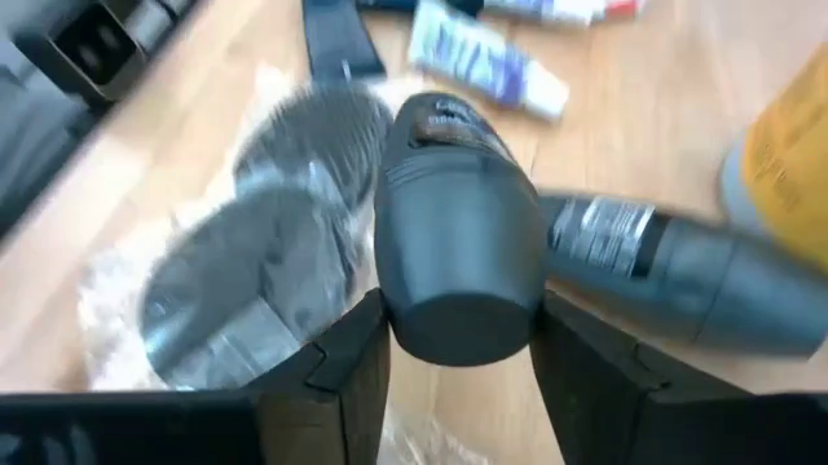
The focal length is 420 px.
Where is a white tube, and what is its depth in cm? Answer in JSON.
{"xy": [456, 49], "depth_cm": 24.6}
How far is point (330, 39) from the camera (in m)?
0.256
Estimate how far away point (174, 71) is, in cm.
27.5
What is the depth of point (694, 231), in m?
0.148
